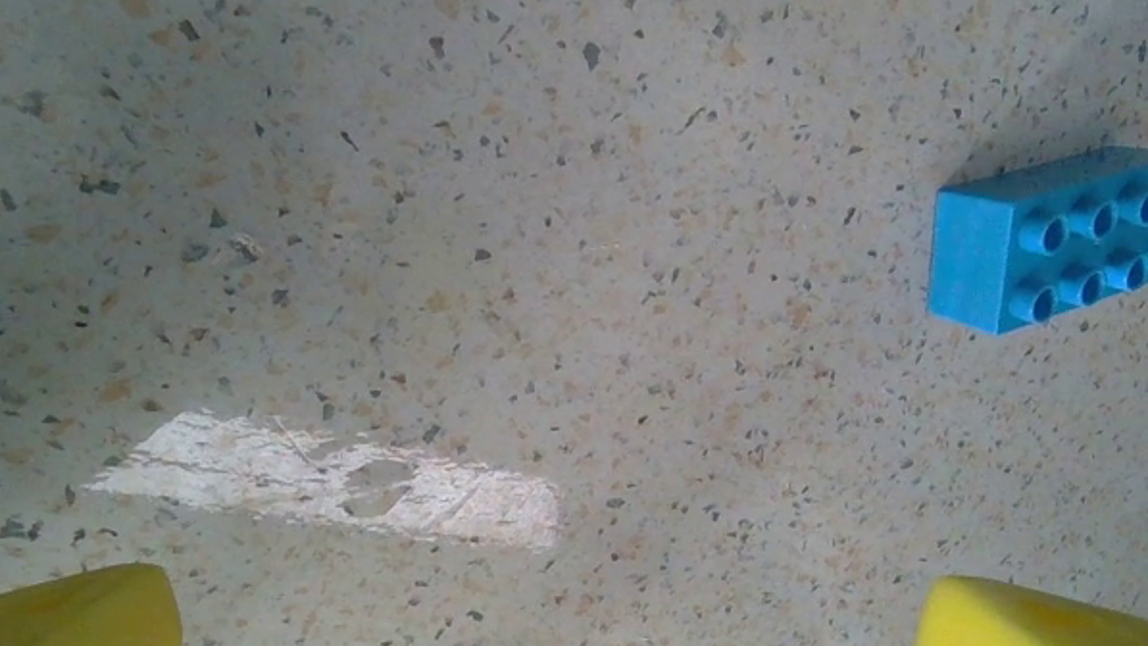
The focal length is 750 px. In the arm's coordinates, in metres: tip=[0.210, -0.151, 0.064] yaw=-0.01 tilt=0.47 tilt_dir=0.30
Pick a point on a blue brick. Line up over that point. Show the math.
Blue brick: at (1045, 241)
Spot straight below the gripper: (418, 433)
Error right in the image ≈ 0.137 m
Error up in the image ≈ 0.028 m
Image right, in the arm's axes = (cos(yaw), sin(yaw)) = (cos(-0.01), sin(-0.01)) = (1.000, -0.010)
Image up, in the arm's axes = (-sin(yaw), cos(yaw)) = (0.010, 1.000)
Move = error right · image right + error up · image up = 0.137 · (1.000, -0.010) + 0.028 · (0.010, 1.000) = (0.137, 0.027) m
Target = tip + move = (0.210, -0.151) + (0.137, 0.027) = (0.347, -0.124) m
Length of the move = √(0.137² + 0.027²) = 0.140 m
Already lined up (within 0.02 m)? 0.140 ≥ 0.02, so no
